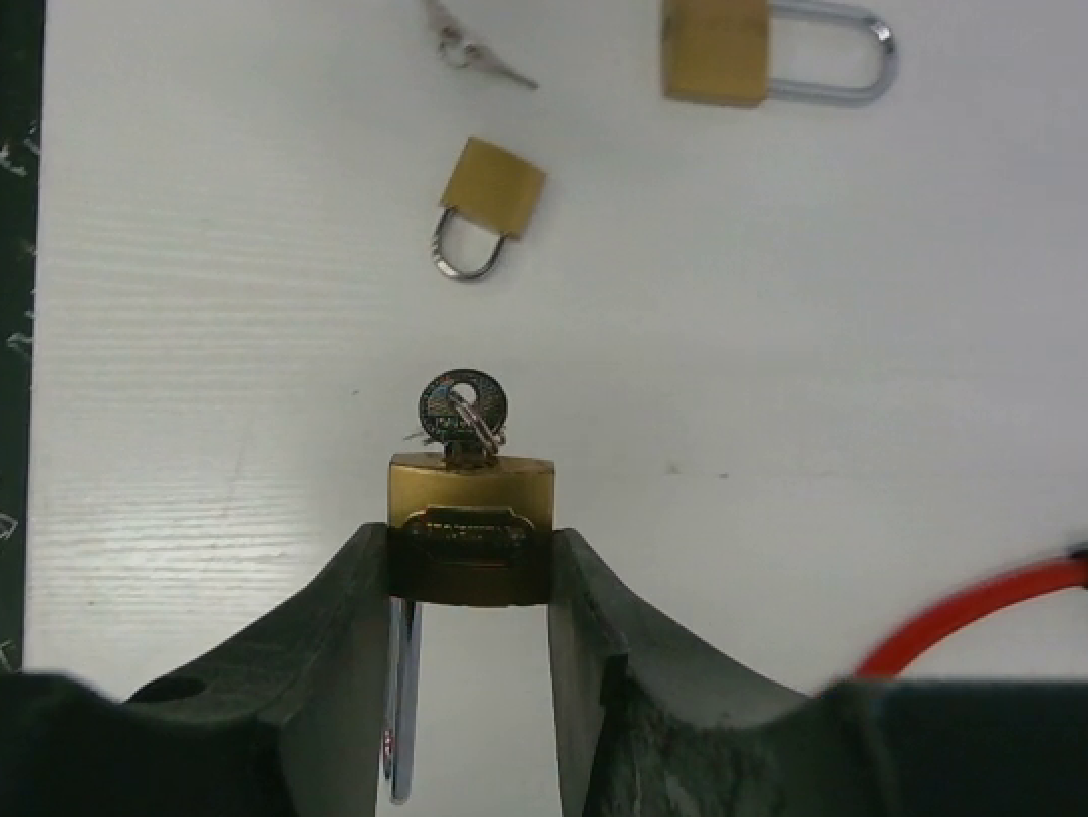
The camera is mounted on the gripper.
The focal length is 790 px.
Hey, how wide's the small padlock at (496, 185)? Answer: 3.6 cm
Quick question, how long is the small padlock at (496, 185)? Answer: 5.7 cm
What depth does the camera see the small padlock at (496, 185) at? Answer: 32.8 cm
